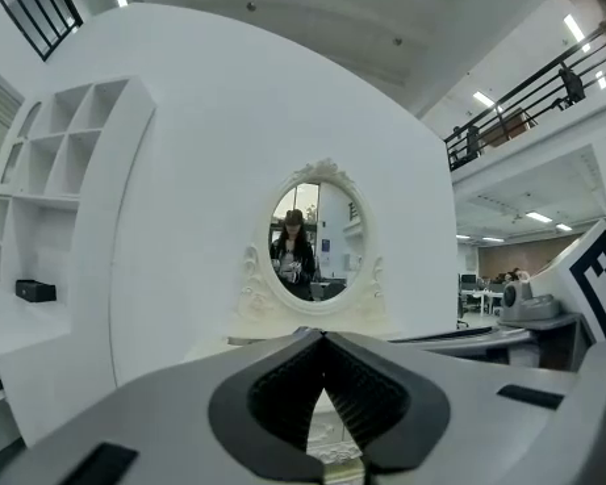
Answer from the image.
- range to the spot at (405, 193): 100.1 cm.
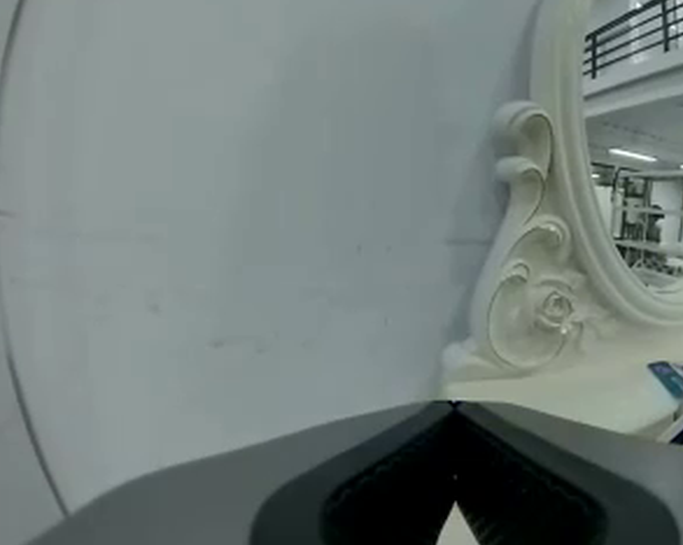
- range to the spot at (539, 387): 36.6 cm.
